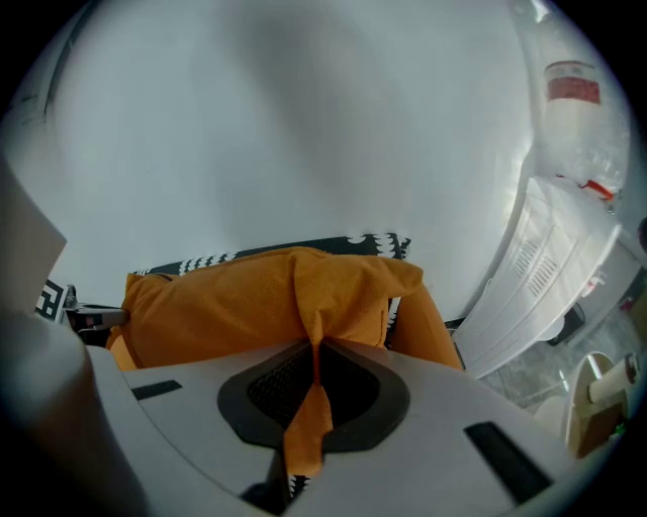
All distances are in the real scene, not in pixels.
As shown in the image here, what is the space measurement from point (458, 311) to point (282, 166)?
3.062 ft

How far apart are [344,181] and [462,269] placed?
514mm

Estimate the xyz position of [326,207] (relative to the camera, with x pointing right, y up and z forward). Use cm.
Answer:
(1.0, 13.3, 36.4)

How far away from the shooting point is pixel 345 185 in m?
0.328

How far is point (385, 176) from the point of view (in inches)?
12.04

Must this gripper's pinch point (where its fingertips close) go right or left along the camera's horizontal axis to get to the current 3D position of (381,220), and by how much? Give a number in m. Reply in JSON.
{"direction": "right", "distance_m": 0.161}

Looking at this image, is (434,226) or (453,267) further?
(453,267)

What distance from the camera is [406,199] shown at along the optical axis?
33.2cm

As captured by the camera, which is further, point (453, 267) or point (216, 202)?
point (453, 267)

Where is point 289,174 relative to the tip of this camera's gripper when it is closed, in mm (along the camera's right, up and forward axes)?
(-68, 255, 215)

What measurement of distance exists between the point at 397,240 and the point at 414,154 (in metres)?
0.218

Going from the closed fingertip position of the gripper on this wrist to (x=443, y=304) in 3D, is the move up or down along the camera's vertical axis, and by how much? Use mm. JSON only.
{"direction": "down", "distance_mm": 136}

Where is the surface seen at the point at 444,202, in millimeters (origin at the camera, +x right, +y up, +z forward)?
(320, 154, 321)

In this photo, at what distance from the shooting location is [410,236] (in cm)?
38.9

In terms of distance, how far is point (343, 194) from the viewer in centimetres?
34.1

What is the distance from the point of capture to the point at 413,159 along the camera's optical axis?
10.77 inches

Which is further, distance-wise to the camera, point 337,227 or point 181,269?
point 181,269

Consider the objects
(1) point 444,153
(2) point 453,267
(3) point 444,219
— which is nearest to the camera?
(1) point 444,153

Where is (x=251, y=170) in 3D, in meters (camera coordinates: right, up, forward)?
(-0.170, 0.220, 0.315)

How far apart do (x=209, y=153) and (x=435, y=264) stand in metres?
0.729

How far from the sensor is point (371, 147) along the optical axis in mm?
273

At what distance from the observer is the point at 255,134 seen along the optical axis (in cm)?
26.5

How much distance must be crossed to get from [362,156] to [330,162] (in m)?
0.072

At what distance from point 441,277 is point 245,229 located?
67.2cm

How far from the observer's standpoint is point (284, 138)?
273 millimetres

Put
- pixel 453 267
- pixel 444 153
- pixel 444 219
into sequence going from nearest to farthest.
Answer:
pixel 444 153 < pixel 444 219 < pixel 453 267

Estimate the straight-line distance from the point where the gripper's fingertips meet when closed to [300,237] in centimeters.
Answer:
33.8
